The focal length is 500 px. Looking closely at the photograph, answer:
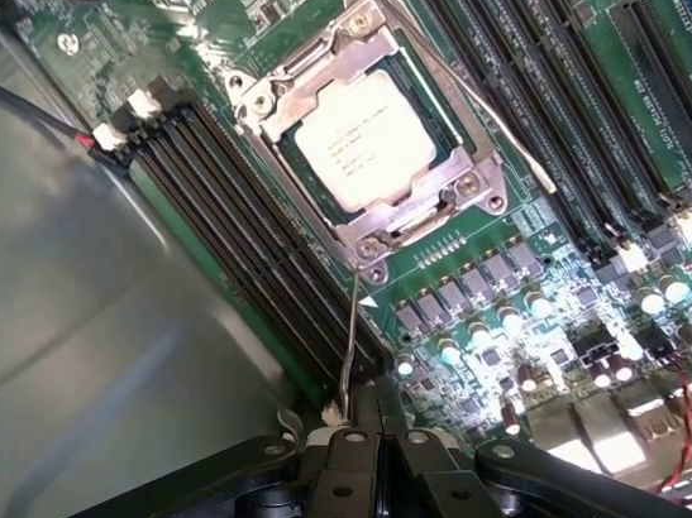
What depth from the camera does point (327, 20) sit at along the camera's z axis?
17.9cm

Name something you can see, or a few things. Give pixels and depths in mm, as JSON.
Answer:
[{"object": "cpu", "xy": [362, 149], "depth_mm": 185}, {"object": "small silver capacitors", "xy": [542, 307], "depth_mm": 198}]

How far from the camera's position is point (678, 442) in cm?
19.1

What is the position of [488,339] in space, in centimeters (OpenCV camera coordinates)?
(5.9, 3.3, 20.7)

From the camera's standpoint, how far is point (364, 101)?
0.589 feet

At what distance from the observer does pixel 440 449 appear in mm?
104

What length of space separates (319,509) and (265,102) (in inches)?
5.89

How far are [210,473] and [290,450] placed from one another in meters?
0.02

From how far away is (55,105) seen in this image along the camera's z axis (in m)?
0.20

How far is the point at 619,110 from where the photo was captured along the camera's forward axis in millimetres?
172

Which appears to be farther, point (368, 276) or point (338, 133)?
point (368, 276)

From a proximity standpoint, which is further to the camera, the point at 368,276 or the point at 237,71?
the point at 368,276

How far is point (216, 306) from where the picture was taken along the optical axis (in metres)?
0.22

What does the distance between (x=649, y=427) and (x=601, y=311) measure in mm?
49

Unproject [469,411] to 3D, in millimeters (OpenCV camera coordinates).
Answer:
(56, 69, 226)

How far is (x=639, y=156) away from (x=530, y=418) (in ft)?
0.38

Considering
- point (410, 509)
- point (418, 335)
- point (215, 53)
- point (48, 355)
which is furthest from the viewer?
point (418, 335)

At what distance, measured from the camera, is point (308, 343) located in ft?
0.73
